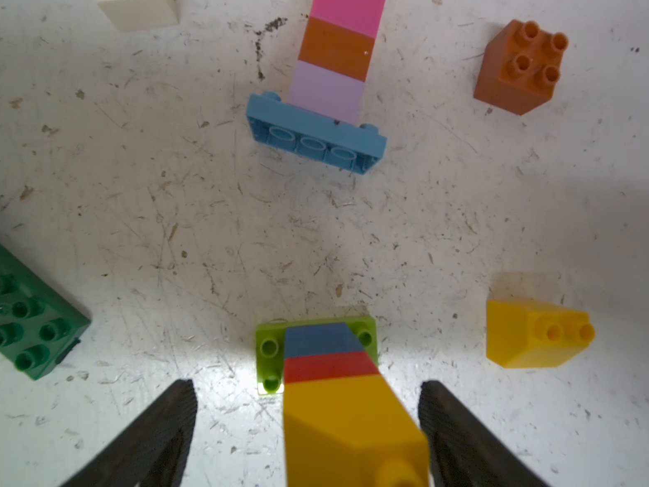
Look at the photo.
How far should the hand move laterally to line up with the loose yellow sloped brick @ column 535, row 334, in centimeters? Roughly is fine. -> 11 centimeters to the right
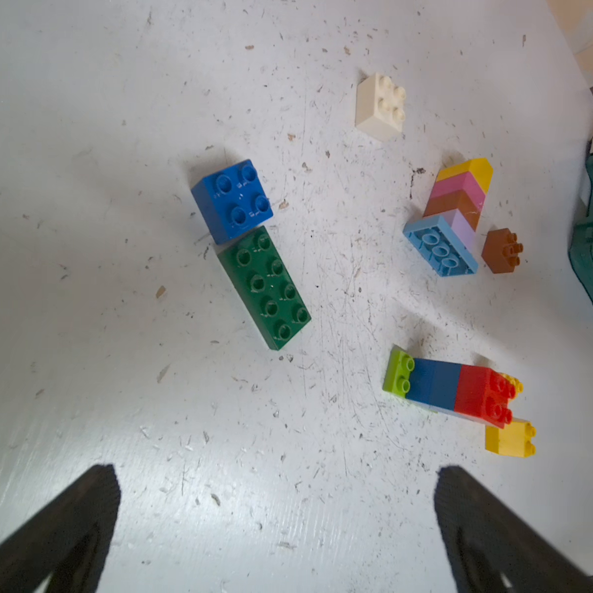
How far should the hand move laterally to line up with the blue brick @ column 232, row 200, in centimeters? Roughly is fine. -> 2 centimeters to the left
